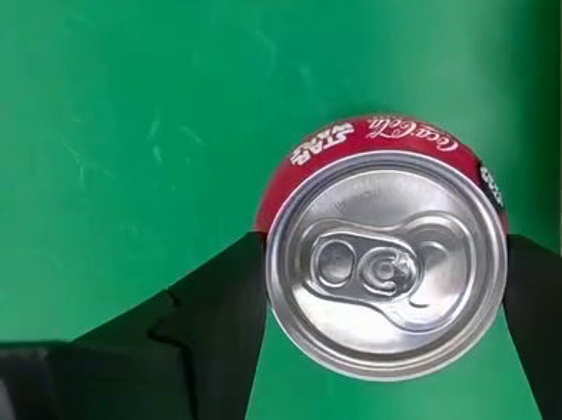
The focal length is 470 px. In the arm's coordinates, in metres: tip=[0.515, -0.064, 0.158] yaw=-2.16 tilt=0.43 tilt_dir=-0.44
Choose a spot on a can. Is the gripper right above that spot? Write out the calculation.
Can: at (382, 223)
Where the gripper would land: (385, 254)
Offset right in the picture ≈ -0.001 m
Offset up in the picture ≈ 0.007 m
Picture right, in the arm's axes = (cos(yaw), sin(yaw)) = (cos(-2.16), sin(-2.16)) = (-0.556, -0.831)
Picture up, in the arm's axes = (-sin(yaw), cos(yaw)) = (0.831, -0.556)
Move = offset right × picture right + offset up × picture up = -0.001 × (-0.556, -0.831) + 0.007 × (0.831, -0.556) = (0.006, -0.003) m
New position = tip + move = (0.515, -0.064) + (0.006, -0.003) = (0.521, -0.067) m
Length of the move = √(0.006² + (-0.003)²) = 0.007 m
Lined up (within 0.02 m)? 0.007 < 0.02, so yes
